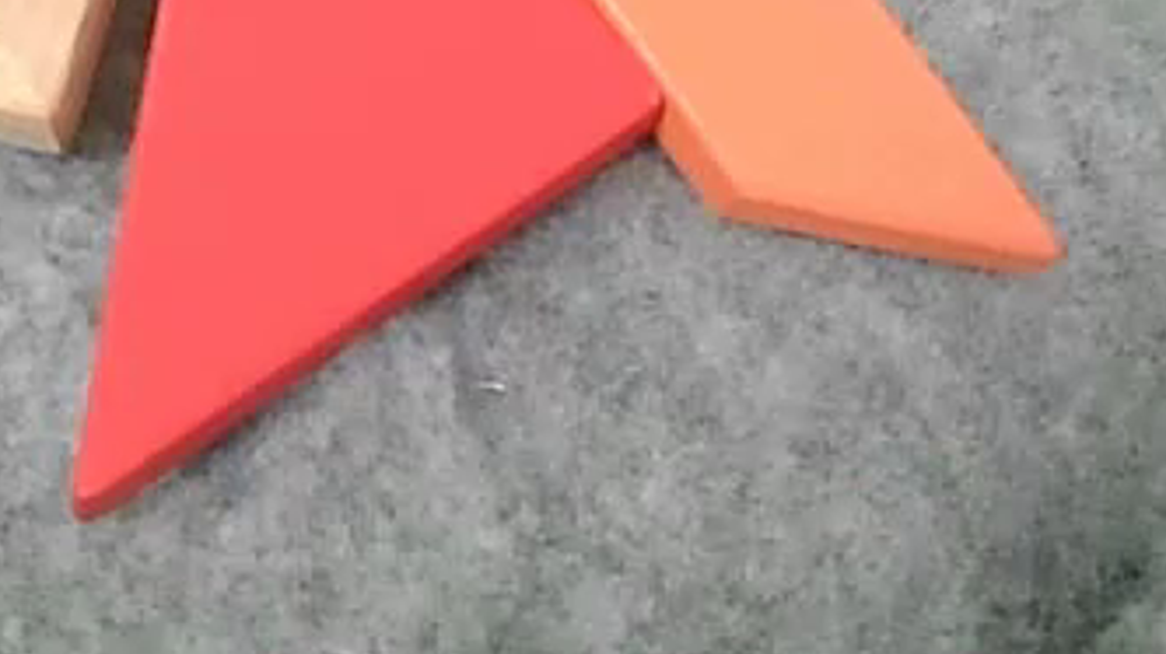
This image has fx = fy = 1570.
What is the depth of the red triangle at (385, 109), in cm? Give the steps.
True size ≈ 4.5 cm
Edge pixels: (150, 67), (618, 151)
Size in pixels = √((618 - 150)² + (151 - 67)²) = 475 px
Depth = focal length · true size / size in pixels = 1570 · 4.5 / 475 = 14.9 cm
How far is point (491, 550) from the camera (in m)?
0.152
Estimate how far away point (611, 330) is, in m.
0.159
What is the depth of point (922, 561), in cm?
15.9
